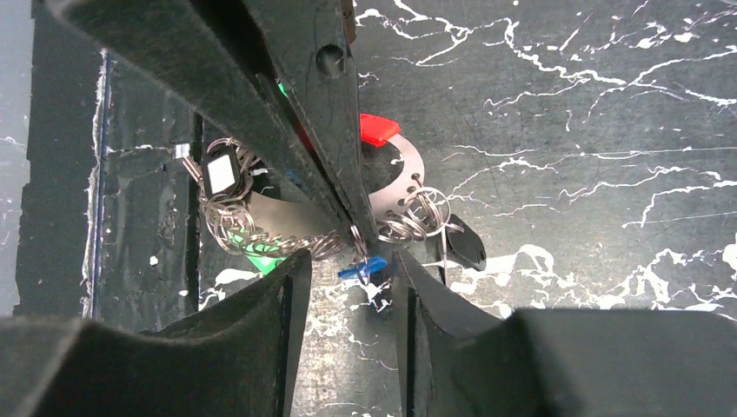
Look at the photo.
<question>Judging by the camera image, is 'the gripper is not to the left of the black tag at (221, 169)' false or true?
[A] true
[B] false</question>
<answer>[A] true</answer>
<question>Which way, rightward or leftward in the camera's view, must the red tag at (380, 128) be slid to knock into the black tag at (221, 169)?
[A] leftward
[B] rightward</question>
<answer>[A] leftward</answer>
